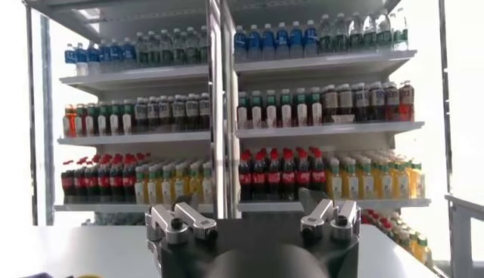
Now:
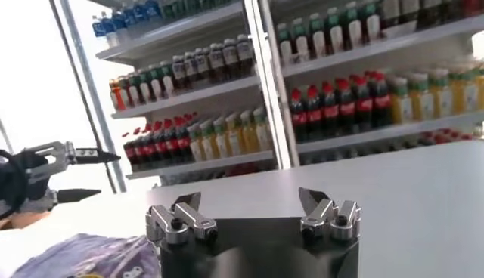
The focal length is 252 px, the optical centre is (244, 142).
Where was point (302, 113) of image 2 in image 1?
[247, 174]
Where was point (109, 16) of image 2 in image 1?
[85, 47]
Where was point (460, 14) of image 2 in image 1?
[381, 117]
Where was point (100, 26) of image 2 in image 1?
[73, 54]
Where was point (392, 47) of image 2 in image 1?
[330, 132]
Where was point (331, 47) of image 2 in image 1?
[281, 121]
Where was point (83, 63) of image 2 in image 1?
[46, 84]
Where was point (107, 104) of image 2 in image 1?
[58, 128]
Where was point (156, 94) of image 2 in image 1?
[112, 129]
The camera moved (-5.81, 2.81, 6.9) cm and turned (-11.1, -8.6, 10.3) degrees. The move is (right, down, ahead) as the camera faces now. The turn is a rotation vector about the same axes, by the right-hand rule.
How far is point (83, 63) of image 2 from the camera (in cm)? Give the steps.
Match in image 1: (46, 84)
Lens distortion: small
Corrected for the turn = (46, 84) rotated by (11.1, 8.6, -10.3) degrees = (83, 71)
Shift in y = 71 − 63 = 8 px, too small to triangulate
Estimated depth ≈ 216.0 cm
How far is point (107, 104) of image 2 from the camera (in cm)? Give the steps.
Match in image 1: (58, 128)
Lens distortion: small
Corrected for the turn = (58, 128) rotated by (11.1, 8.6, -10.3) degrees = (105, 110)
Shift in y = 110 − 104 = 6 px, too small to triangulate
Estimated depth ≈ 220.1 cm
